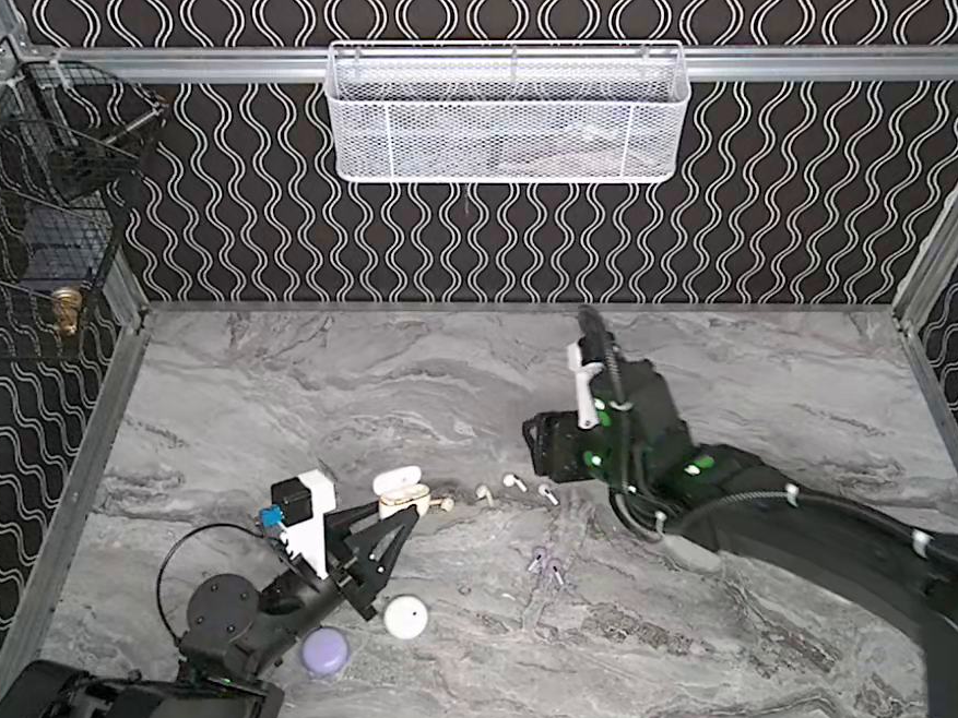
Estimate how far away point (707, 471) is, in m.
0.665
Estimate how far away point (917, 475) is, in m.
1.045
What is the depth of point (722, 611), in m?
0.933
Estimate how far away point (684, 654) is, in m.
0.903
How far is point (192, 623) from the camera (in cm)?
64.5
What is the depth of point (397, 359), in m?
1.166
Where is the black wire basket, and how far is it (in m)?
(13, 236), 0.948 m
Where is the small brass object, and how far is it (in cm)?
(67, 301), 82.8 cm
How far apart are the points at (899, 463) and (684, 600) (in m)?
0.368
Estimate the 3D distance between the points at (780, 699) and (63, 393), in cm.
95.7
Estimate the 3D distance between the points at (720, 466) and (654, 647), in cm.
32.8
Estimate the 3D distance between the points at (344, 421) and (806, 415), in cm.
62.7
